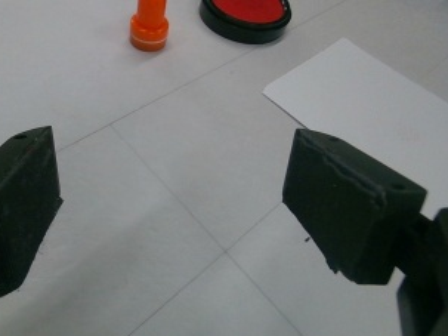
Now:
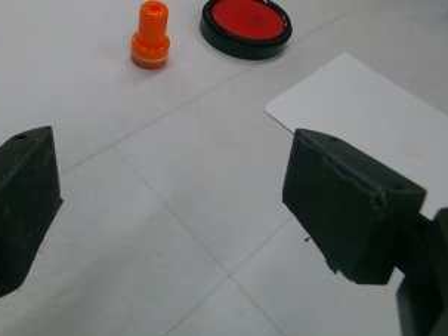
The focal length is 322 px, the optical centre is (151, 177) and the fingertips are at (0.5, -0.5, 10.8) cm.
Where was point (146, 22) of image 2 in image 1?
[145, 4]
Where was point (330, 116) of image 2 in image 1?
[328, 99]
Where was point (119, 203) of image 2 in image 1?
[116, 180]
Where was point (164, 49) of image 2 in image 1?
[163, 31]
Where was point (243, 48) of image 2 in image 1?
[242, 31]
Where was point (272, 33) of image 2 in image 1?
[272, 17]
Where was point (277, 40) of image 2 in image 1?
[276, 24]
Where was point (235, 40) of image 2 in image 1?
[235, 24]
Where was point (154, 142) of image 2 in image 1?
[152, 122]
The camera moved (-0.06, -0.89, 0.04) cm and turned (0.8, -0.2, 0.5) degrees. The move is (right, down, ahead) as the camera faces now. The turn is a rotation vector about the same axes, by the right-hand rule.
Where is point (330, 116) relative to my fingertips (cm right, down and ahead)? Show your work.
Match in image 1: (328, 99)
Lens distortion: small
With the camera's turn undone = (328, 99) rotated by (-0.8, 0.2, -0.5) degrees = (328, 102)
Disparity in y = 102 - 116 = -14 px
Pixels from centre = 102 - 177 = -75 px
Depth = (focal length · move down - pixels from centre · move ahead) / disparity = (322 · (-0.89) - (-75) · 0.04) / (-14) = (-286.58 - (-3)) / (-14) = -283.58 / (-14) = 20.3 cm
Right of the camera = (x - centre x) · depth / focal length = (330 - 151) · 20.3 / 322 = 11.3 cm
Down from the camera = (y - centre y) · depth / focal length = (116 - 177) · 20.3 / 322 = -3.8 cm
Offset = (right, down, depth) - fingertips = (11.3, -3.8, 20.3) - (0.5, -0.5, 10.8) = (10.8, -3.3, 9.5) cm
Between the fingers? no
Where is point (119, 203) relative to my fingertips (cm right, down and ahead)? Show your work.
Match in image 1: (116, 180)
Lens distortion: small
With the camera's turn undone = (116, 180) rotated by (-0.8, 0.2, -0.5) degrees = (117, 185)
Disparity in y = 185 - 203 = -18 px
Pixels from centre = 185 - 177 = 8 px
Depth = (focal length · move down - pixels from centre · move ahead) / disparity = (322 · (-0.89) - 8 · 0.04) / (-18) = (-286.58 - 0.32) / (-18) = -286.9 / (-18) = 15.9 cm
Right of the camera = (x - centre x) · depth / focal length = (119 - 151) · 15.9 / 322 = -1.6 cm
Down from the camera = (y - centre y) · depth / focal length = (203 - 177) · 15.9 / 322 = 1.3 cm
Offset = (right, down, depth) - fingertips = (-1.6, 1.3, 15.9) - (0.5, -0.5, 10.8) = (-2.1, 1.8, 5.1) cm
Between the fingers? no
